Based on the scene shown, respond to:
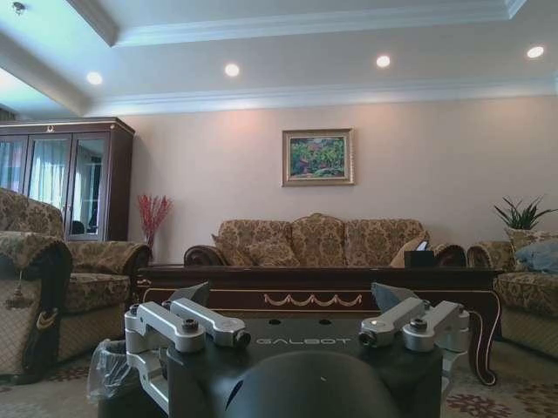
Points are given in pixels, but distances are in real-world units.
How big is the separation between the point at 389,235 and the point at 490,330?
1.831m

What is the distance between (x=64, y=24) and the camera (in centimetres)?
289.2

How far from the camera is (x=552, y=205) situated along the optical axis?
3509 millimetres

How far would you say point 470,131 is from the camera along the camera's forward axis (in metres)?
3.712

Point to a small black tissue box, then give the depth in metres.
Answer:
(418, 258), 1.746 metres

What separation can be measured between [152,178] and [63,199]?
944mm

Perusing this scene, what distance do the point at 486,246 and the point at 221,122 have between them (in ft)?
9.771

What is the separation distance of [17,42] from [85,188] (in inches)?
57.67

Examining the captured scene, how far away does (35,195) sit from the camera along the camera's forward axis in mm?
3638

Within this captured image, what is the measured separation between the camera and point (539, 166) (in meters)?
3.582

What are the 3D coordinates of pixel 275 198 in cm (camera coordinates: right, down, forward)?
(0.4, -14.7, 382.7)

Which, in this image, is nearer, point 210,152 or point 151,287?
point 151,287

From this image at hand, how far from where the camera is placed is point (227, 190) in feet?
12.783

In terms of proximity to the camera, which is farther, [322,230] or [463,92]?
[463,92]

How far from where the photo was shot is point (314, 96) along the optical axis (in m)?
3.936

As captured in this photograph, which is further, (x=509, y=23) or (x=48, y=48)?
(x=48, y=48)

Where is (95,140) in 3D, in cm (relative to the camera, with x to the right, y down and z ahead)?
(-195.4, -77.2, 370.2)

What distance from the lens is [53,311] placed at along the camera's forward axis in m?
1.612
